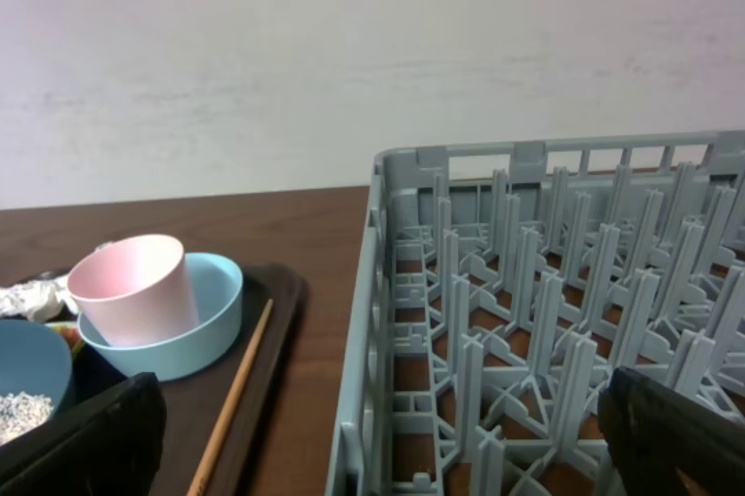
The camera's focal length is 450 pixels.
1. In the horizontal range covered by the pink cup and the rice, is the rice at the left or right end?
Left
2. To tow the light blue bowl at (175, 357) toward the nearer side edge of the picture, do you pull it left?
Yes
3. For a narrow frame that holds only half the photo, left or right, which half should go in so the rice is excluded?
Right
4. If the pink cup were slid sideways to the farther side edge of the photo, which edge would it reach, left or right?
Right
